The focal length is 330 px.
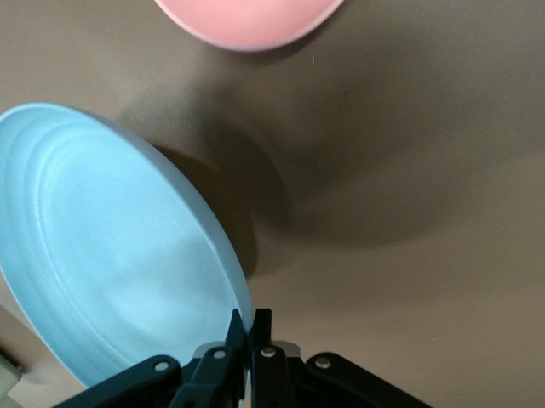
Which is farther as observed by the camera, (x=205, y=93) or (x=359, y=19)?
(x=205, y=93)

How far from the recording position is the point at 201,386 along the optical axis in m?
0.093

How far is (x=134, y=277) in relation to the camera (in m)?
0.189

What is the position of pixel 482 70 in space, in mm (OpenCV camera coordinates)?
(119, -77, 187)

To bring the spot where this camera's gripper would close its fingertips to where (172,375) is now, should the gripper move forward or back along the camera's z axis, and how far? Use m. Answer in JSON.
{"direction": "back", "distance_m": 0.058}

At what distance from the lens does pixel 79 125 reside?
0.492ft

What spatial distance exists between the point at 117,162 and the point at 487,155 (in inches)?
8.59

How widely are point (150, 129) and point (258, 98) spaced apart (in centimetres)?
11.0

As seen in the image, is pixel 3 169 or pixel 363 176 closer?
pixel 3 169

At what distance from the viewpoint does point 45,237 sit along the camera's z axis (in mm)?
190

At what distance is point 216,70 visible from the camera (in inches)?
9.49

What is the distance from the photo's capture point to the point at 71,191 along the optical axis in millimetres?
174

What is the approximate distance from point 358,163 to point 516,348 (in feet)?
0.712

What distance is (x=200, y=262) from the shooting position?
6.79 inches

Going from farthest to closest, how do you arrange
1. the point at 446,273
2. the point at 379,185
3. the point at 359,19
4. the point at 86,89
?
the point at 86,89 > the point at 446,273 > the point at 379,185 > the point at 359,19

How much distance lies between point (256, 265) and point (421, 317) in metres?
0.161

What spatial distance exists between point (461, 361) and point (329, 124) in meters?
0.261

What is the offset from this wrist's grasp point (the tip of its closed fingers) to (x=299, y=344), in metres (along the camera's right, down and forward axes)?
(0.039, 0.101, 0.215)

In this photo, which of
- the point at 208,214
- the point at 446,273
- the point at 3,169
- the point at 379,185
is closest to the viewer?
the point at 208,214

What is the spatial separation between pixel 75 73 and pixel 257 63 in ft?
0.569

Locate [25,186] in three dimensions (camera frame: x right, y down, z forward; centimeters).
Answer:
(-13.3, -1.0, 17.4)

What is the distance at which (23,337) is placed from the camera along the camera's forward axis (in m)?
0.557

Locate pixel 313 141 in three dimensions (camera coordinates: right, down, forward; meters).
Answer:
(0.029, -0.047, 0.244)

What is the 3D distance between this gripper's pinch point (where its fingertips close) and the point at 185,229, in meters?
0.059

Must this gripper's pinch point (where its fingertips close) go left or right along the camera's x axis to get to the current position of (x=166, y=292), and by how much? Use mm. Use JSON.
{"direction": "left", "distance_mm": 51}

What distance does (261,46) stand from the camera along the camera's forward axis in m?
0.172
